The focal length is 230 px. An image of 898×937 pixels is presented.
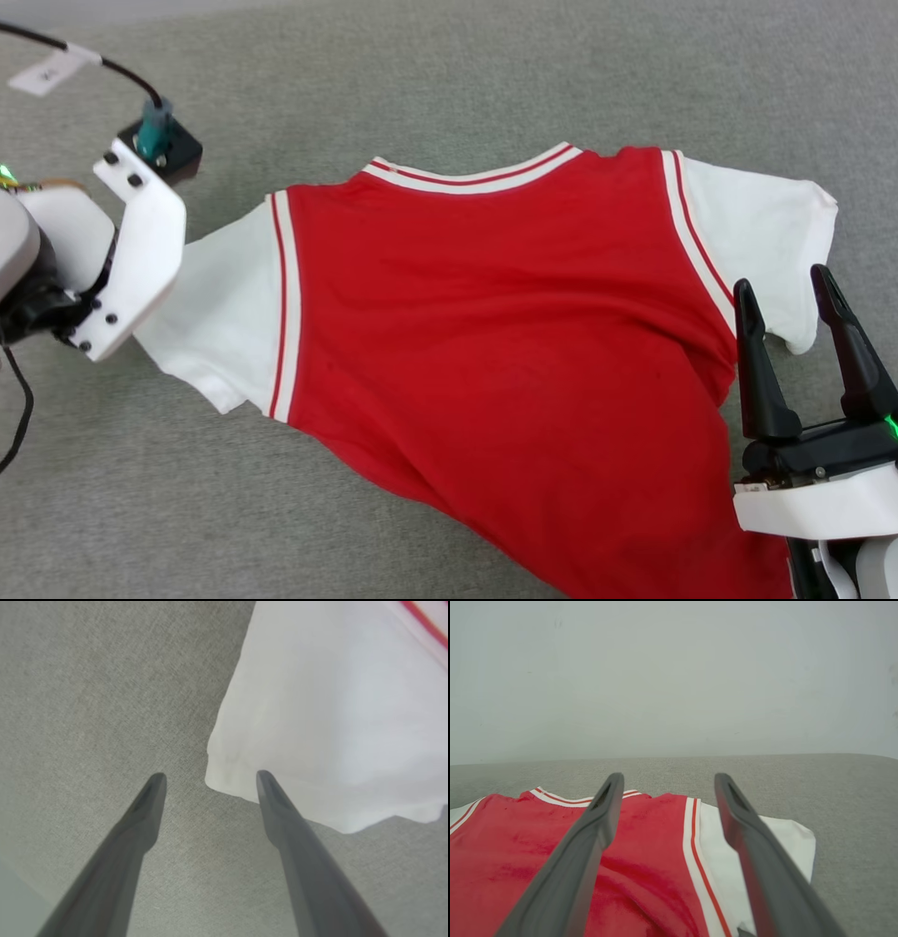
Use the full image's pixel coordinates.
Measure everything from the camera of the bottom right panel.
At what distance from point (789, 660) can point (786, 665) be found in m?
0.011

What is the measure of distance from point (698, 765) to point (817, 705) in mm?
336

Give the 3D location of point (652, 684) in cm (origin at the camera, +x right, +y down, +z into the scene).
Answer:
(-4.7, -19.3, 52.0)

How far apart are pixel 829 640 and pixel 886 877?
1.484ft

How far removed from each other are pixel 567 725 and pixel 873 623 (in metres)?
0.705

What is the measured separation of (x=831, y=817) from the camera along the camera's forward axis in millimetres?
258

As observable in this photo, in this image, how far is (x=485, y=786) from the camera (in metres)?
0.364

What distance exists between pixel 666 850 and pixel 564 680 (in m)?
0.495

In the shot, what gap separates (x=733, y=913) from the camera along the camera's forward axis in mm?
170

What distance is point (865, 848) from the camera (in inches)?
8.63

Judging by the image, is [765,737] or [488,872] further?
[765,737]

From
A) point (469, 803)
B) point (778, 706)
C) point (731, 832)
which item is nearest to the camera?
point (731, 832)

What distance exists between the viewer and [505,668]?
0.529 metres

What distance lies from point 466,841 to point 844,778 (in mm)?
493

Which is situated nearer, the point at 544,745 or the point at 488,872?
the point at 488,872

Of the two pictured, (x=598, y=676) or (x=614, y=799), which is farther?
(x=598, y=676)

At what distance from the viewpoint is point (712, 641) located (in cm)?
47.0

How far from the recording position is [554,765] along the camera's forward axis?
42.6 cm

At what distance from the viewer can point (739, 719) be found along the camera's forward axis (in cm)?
54.2

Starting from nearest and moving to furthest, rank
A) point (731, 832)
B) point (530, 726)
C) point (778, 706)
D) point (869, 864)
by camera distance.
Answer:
point (731, 832)
point (869, 864)
point (778, 706)
point (530, 726)

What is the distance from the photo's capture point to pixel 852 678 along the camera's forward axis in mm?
478

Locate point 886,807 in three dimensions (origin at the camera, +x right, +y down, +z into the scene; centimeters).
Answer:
(25.0, 4.6, 26.8)

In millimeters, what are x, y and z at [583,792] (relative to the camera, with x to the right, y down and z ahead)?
(-130, 33, 325)
